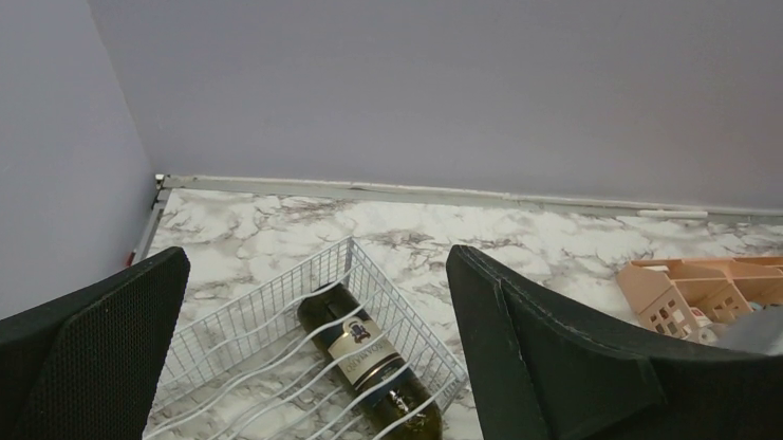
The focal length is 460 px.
### Please find the distance between the bottle and the gripper's fingertips.
39.6 centimetres

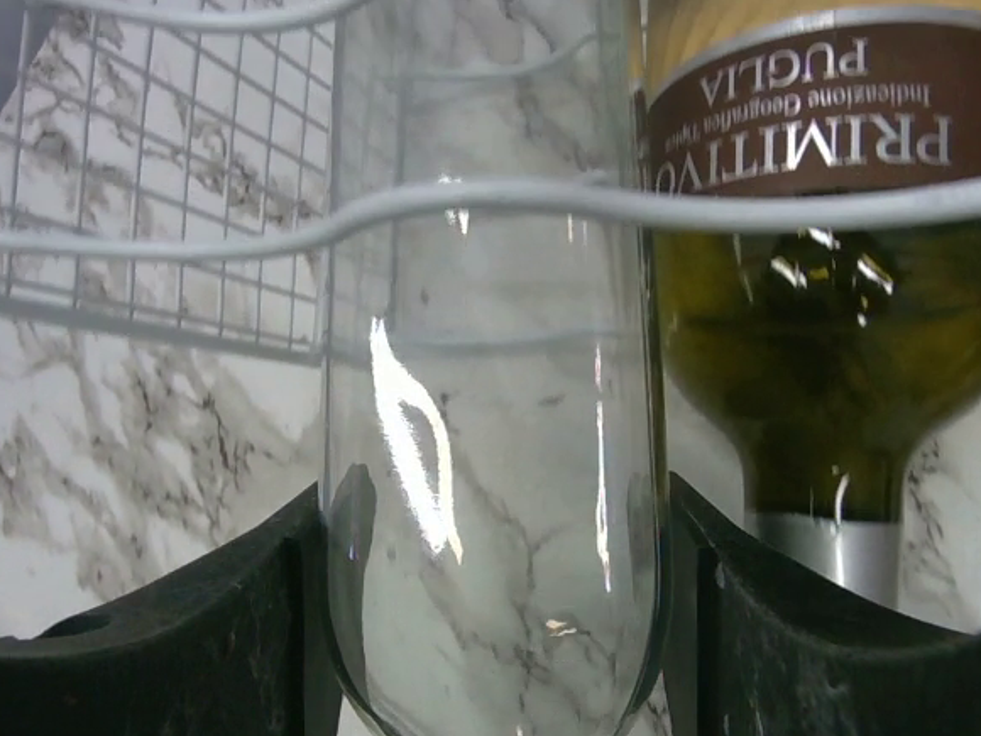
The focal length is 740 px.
### Please find the distance between the bottle at pixel (834, 88) and the gripper's fingertips.
9.2 centimetres

